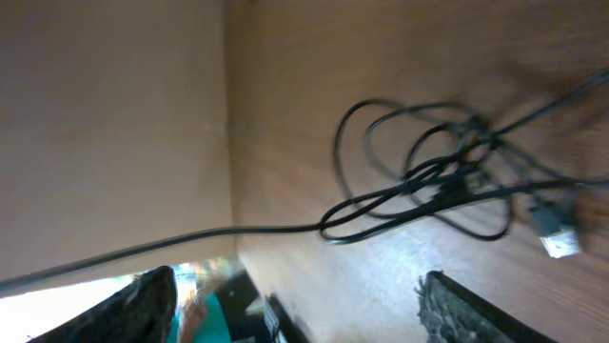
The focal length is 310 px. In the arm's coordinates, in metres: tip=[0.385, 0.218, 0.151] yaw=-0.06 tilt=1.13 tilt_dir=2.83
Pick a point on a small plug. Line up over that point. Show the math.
Small plug: at (555, 222)
Going straight down, the gripper lands at: (570, 211)
Error right in the image ≈ -0.006 m
Error up in the image ≈ -0.008 m
Image right, in the arm's axes = (cos(yaw), sin(yaw)) = (cos(-0.06), sin(-0.06)) = (0.998, -0.060)
Image up, in the arm's axes = (-sin(yaw), cos(yaw)) = (0.060, 0.998)
Move = error right × image right + error up × image up = -0.006 × (0.998, -0.060) + (-0.008) × (0.060, 0.998) = (-0.006, -0.008) m
Goal = tip + move = (0.385, 0.218) + (-0.006, -0.008) = (0.379, 0.210) m
Distance to move = √((-0.006)² + (-0.008)²) = 0.010 m
Lined up to begin with (within 0.02 m)? 0.010 < 0.02, so yes
